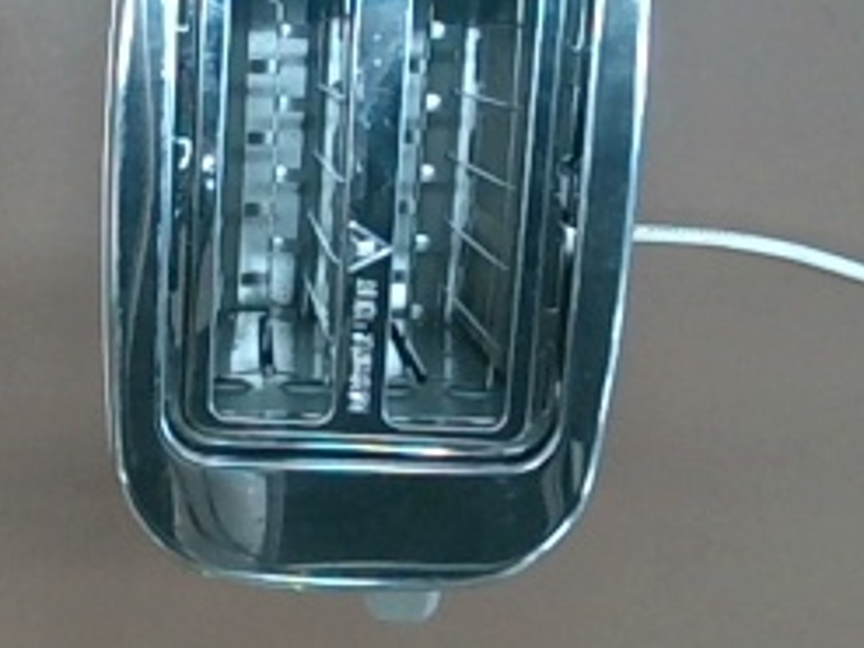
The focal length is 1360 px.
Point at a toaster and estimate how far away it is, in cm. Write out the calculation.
Location: (379, 222)
Edges: (110, 160), (638, 186)
Apparent size = sqrt((638 - 110)**2 + (186 - 160)**2) = 529 px
Physical size ~ 15.5 cm
Distance from the camera = focal length * physical size / apparent size = 1360 * 15.5 / 529 = 39.8 cm
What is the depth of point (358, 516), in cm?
40.9
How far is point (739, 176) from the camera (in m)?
0.574
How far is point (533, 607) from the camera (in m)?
0.606
